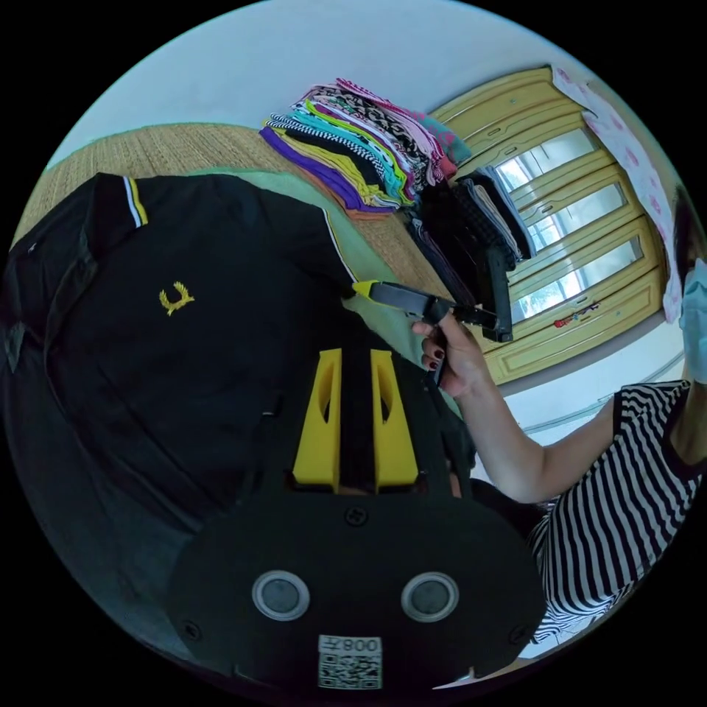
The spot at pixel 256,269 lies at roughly 19 centimetres from the camera.
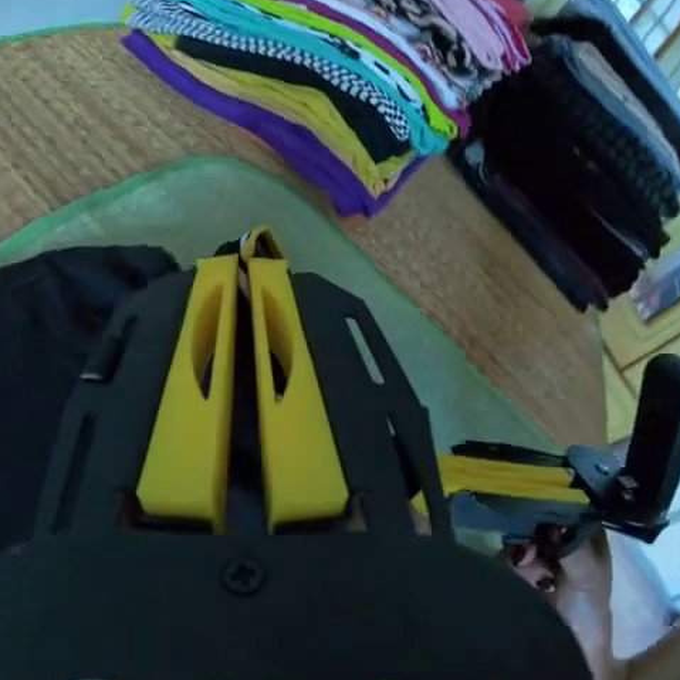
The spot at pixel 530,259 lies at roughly 75 centimetres from the camera.
